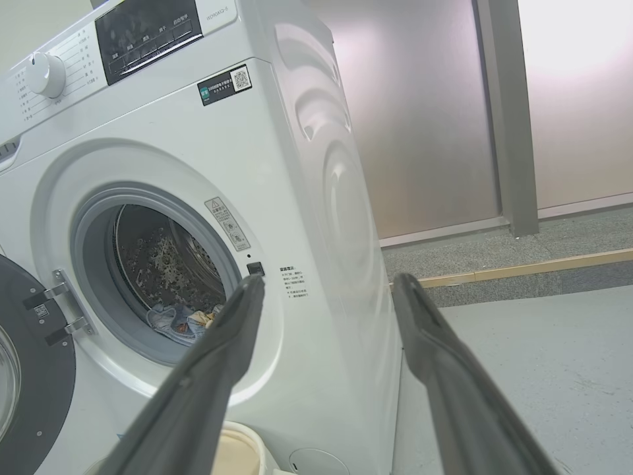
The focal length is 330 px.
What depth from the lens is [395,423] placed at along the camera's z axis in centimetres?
69.3

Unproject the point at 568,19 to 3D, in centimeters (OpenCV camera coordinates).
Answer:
(80.6, -70.1, 97.2)

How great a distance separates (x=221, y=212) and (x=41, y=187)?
32.4 centimetres

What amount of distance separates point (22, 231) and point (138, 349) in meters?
0.292

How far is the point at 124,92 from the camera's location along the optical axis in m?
0.425

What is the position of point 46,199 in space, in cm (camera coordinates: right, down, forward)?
(-45.3, -6.4, 54.9)

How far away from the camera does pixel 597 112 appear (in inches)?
41.07

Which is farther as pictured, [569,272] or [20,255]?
[569,272]

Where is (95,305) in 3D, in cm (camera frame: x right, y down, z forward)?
(-41.1, 12.7, 61.3)

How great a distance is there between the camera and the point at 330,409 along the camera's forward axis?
0.502 metres

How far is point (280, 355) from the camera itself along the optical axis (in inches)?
19.41

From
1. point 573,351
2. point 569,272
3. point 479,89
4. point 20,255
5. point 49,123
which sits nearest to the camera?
point 49,123

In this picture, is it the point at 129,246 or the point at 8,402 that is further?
the point at 129,246

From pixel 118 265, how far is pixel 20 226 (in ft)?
0.553

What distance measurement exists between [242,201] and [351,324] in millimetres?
261

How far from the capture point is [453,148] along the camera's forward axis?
118.6 cm

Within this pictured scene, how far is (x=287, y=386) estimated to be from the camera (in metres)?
0.510

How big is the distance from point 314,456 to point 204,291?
36.3cm

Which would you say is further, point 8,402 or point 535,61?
point 535,61

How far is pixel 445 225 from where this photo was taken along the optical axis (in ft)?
4.233

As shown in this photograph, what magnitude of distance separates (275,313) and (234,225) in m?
0.144

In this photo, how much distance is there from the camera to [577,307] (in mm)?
886

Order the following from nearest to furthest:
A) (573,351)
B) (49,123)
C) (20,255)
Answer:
(49,123) → (20,255) → (573,351)
